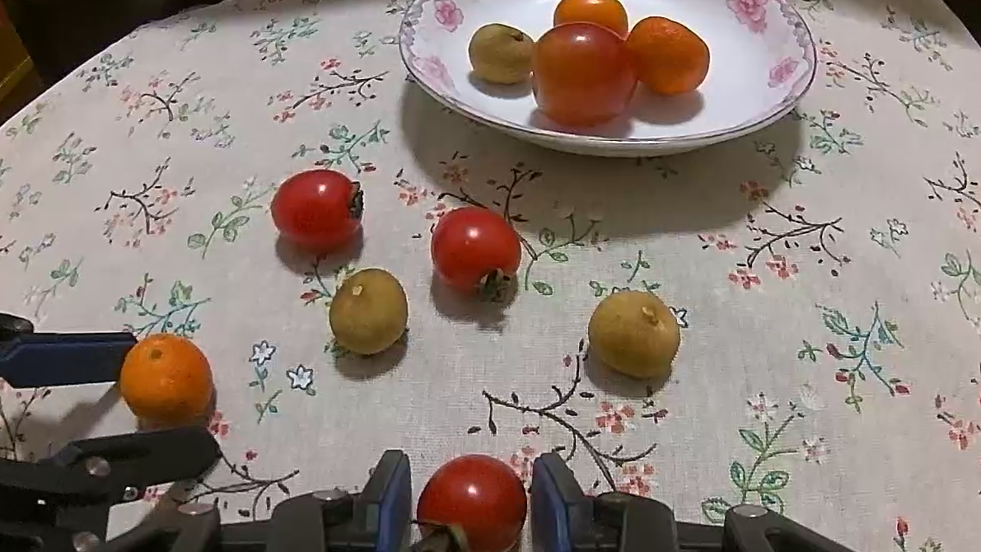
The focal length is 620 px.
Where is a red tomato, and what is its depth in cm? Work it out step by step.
Position in the image: (319, 204)
Opposite edges: (295, 244), (340, 174)
Apparent span = sqrt((340 - 295)^2 + (244 - 174)^2) = 83 px
True span: about 3.0 cm
Distance from the camera = focal length * true span / apparent span = 620 * 3.0 / 83 = 22.4 cm
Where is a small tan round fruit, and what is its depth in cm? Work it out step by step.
Position in the image: (630, 330)
Opposite edges: (593, 314), (677, 351)
Apparent span = sqrt((677 - 593)^2 + (351 - 314)^2) = 92 px
True span: about 2.7 cm
Distance from the camera = focal length * true span / apparent span = 620 * 2.7 / 92 = 18.2 cm
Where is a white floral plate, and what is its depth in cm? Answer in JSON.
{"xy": [763, 52], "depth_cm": 23.7}
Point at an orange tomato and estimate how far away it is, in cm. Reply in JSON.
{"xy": [589, 7], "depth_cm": 24.0}
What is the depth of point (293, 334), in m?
0.21
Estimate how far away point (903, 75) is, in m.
0.25
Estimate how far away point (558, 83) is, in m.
0.21
